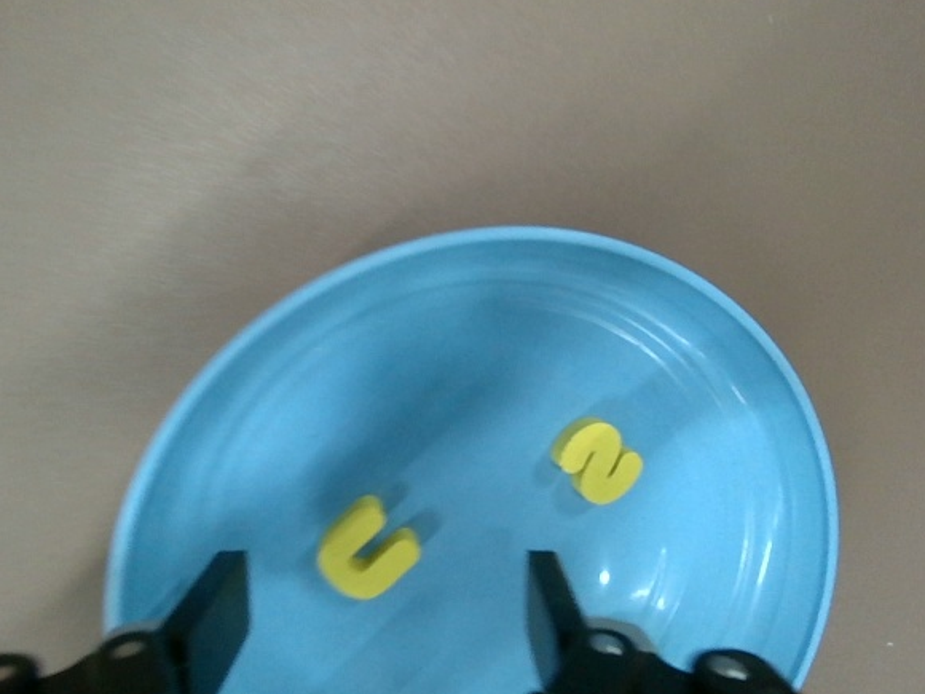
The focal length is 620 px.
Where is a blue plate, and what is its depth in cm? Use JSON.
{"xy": [418, 378], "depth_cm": 17.0}
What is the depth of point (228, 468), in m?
0.162
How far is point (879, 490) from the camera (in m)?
0.210
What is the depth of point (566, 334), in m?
0.173
